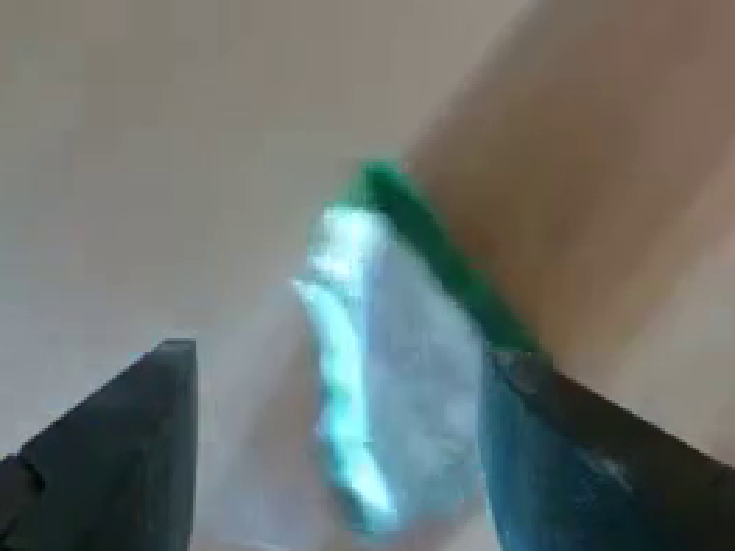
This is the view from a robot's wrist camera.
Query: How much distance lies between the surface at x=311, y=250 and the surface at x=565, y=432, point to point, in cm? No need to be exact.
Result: Roughly 5 cm
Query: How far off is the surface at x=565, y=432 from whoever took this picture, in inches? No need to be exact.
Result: Roughly 3 in
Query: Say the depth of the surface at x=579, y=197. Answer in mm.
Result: Roughly 133 mm
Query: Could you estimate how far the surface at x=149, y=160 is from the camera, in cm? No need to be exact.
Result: Roughly 12 cm
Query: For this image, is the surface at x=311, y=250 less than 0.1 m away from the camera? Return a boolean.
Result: False
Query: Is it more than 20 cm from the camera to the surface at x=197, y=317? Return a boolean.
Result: False
